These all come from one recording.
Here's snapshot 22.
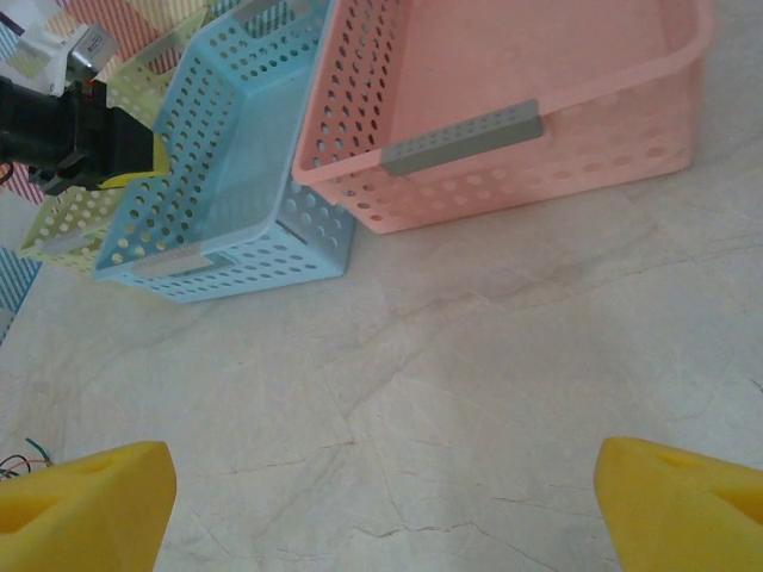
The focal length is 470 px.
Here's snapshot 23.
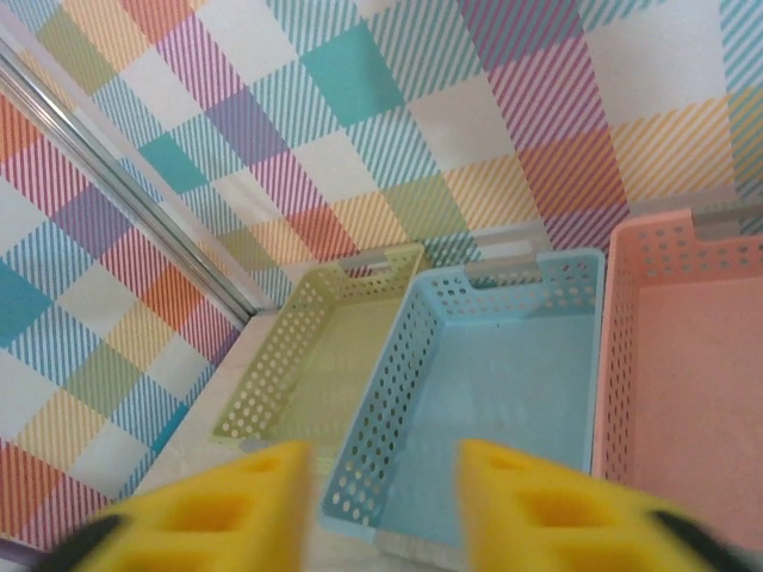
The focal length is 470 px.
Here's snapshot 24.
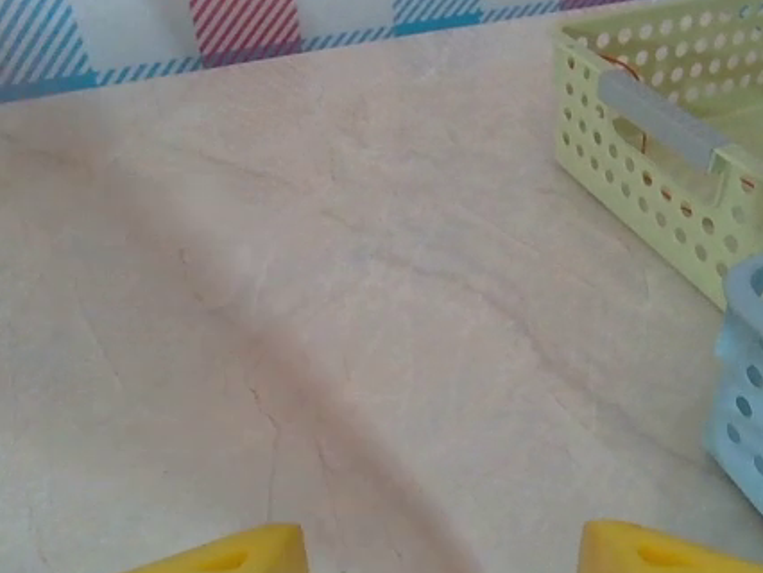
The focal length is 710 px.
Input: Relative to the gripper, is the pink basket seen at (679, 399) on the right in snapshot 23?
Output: Yes
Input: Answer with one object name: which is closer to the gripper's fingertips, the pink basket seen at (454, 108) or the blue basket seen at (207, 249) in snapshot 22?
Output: The blue basket
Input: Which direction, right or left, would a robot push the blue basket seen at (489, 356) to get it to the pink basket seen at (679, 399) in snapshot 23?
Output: Right
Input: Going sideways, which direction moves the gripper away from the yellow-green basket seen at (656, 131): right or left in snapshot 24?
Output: Left
